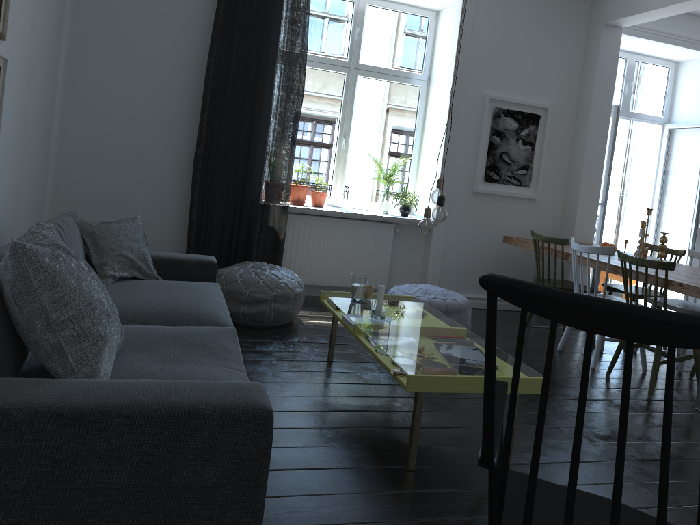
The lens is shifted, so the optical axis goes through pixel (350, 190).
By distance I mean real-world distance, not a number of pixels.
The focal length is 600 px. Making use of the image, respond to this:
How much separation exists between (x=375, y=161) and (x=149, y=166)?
6.52 ft

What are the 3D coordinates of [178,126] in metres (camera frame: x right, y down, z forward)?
(-1.35, -0.51, 4.73)

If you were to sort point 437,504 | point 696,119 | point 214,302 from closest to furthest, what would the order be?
1. point 437,504
2. point 214,302
3. point 696,119

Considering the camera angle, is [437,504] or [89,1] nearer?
[437,504]

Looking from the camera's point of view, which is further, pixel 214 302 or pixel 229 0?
pixel 229 0

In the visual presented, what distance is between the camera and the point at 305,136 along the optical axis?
5.52m

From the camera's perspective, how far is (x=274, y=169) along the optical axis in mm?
4850

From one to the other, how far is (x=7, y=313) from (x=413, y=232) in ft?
13.2

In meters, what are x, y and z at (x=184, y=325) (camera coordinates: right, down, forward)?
(-0.73, 0.60, 2.67)

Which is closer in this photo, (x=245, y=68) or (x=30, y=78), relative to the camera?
(x=30, y=78)

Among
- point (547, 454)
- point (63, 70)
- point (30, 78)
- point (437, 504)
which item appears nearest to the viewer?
point (437, 504)

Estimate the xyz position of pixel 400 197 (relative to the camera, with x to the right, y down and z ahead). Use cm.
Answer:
(46, 6, 547)

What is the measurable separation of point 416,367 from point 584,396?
25.8 ft

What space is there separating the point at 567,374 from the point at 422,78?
3.05 m

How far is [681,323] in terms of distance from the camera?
751 mm

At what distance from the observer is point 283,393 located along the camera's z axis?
296 centimetres

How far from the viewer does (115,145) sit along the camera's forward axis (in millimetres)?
4614

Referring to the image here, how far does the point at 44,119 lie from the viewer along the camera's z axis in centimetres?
393

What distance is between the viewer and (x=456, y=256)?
5.50 meters

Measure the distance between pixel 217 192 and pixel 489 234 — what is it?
252cm

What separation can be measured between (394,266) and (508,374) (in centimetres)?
265

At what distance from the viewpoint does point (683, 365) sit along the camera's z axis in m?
4.24

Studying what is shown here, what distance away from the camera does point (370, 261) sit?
5285 mm
